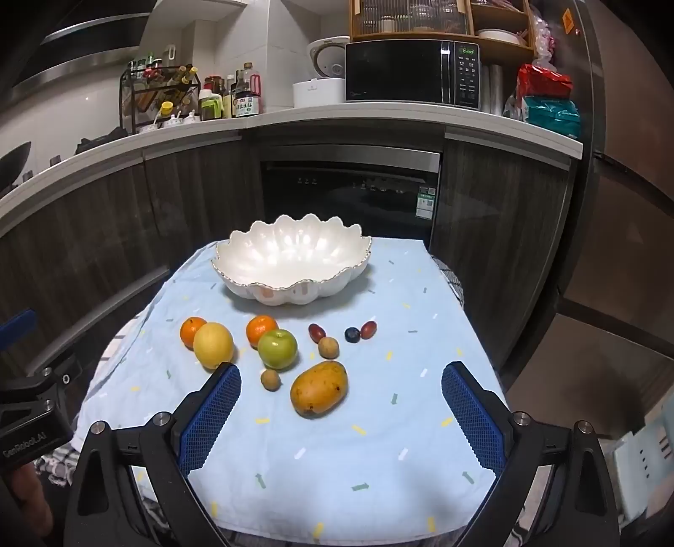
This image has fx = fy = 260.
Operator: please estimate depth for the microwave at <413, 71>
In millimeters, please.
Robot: approx. 556mm
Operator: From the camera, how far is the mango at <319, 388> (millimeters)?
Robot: approx. 242mm
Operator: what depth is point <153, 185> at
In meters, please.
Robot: approx. 0.52m
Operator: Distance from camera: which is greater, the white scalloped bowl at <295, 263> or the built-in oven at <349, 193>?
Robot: the built-in oven
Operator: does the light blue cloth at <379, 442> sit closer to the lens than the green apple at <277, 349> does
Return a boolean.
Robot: true
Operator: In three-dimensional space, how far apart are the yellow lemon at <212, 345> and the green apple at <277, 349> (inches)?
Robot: approx. 3in
